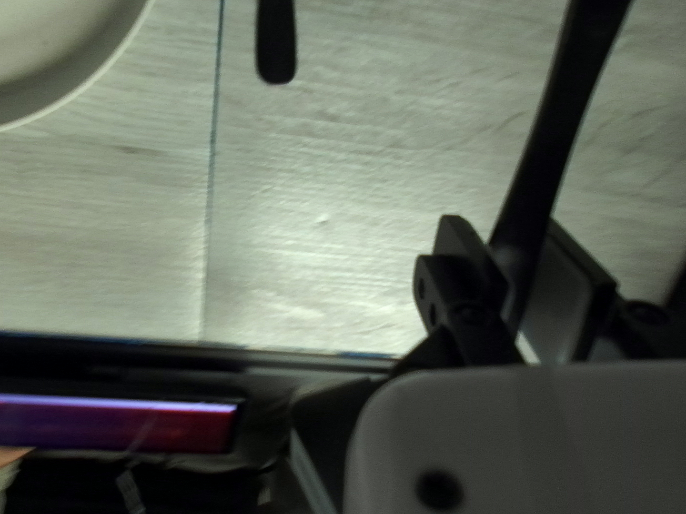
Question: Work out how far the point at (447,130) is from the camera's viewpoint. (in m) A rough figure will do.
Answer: About 0.29 m.

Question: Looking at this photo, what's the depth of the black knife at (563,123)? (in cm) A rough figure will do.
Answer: I'd say 12 cm.

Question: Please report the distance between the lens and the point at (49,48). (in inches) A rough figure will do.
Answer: It's roughly 9 in from the lens.

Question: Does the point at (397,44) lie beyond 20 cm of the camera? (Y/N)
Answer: Y

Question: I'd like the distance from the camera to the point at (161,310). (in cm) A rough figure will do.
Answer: It's about 31 cm away.

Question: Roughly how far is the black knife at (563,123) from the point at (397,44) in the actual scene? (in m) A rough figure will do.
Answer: ~0.16 m

